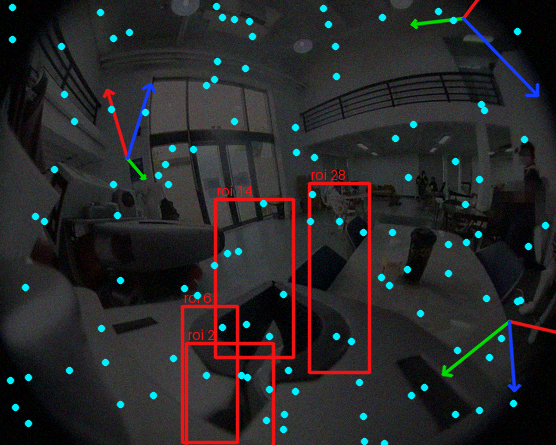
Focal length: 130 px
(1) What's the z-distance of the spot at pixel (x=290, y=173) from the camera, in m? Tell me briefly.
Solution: I'd estimate 3.97 m.
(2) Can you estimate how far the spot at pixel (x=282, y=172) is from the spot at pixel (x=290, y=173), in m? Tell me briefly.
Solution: roughly 0.28 m
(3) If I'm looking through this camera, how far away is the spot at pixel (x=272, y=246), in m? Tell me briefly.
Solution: It's 2.43 m away.
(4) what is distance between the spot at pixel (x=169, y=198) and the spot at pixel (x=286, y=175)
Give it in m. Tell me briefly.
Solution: Close to 3.23 m.
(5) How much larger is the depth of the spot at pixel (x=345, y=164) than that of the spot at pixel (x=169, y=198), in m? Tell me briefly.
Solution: The gap is 3.12 m.
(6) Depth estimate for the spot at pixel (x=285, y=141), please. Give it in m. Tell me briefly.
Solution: Around 3.64 m.
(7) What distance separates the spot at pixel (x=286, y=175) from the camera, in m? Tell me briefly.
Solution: 3.88 m, roughly.
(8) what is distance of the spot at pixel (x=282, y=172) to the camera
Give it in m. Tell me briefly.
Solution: Somewhere near 3.84 m.
